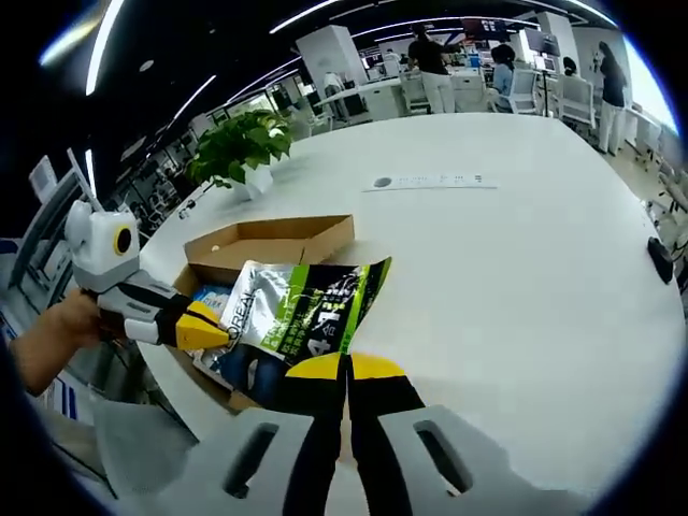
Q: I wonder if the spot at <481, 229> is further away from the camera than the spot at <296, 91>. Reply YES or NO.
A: NO
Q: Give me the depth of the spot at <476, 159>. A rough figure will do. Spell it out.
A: seventeen inches
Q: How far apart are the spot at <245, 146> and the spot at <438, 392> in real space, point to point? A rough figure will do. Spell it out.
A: twenty-eight inches
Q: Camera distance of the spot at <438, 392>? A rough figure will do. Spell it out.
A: seven inches
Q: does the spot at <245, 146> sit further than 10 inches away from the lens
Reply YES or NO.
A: YES
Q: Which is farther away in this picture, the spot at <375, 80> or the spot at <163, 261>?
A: the spot at <375, 80>
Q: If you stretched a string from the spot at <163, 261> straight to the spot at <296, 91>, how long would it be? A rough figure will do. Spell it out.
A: two hundred thirty-three inches
